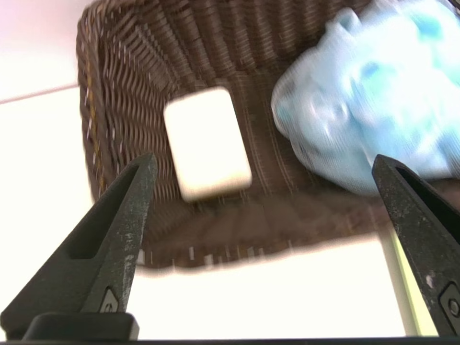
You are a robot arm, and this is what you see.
Please state whether the dark basket @ (x=166, y=48) is down or up from the white soap bar in the image frame. -> Up.
Is the width of the white soap bar small enough for fingers that open to 8.3 cm? -> Yep.
